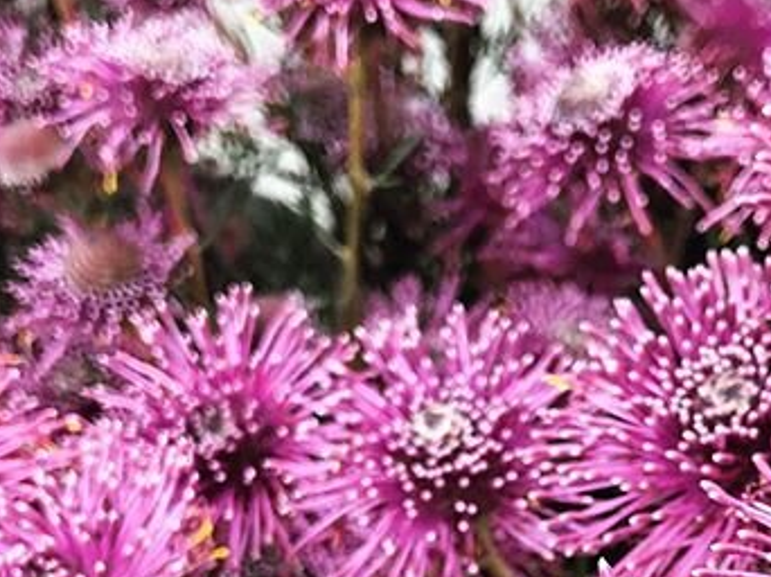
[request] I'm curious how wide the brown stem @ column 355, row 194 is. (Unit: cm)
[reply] 0.3 cm
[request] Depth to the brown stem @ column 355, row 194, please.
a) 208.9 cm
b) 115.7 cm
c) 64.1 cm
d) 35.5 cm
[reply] d)
